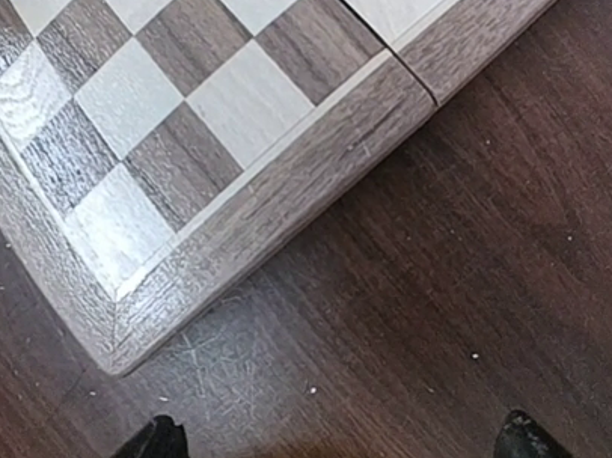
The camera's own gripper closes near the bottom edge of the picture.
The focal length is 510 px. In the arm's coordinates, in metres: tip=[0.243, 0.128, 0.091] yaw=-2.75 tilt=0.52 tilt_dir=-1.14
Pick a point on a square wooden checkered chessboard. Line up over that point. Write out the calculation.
Square wooden checkered chessboard: pixel (234, 0)
Spot straight below the gripper: (344, 348)
Error right in the image: about -0.033 m
Error up in the image: about 0.116 m
Image right, in the arm's axes = (cos(yaw), sin(yaw)) = (cos(-2.75), sin(-2.75)) = (-0.924, -0.382)
Image up, in the arm's axes = (-sin(yaw), cos(yaw)) = (0.382, -0.924)
Move = error right * image right + error up * image up = -0.033 * (-0.924, -0.382) + 0.116 * (0.382, -0.924) = (0.075, -0.095) m
New position = tip + move = (0.243, 0.128) + (0.075, -0.095) = (0.318, 0.033) m
Distance to move = sqrt(0.075^2 + (-0.095)^2) = 0.121 m
Lined up before moving (within 0.02 m)? 0.121 >= 0.02, so no
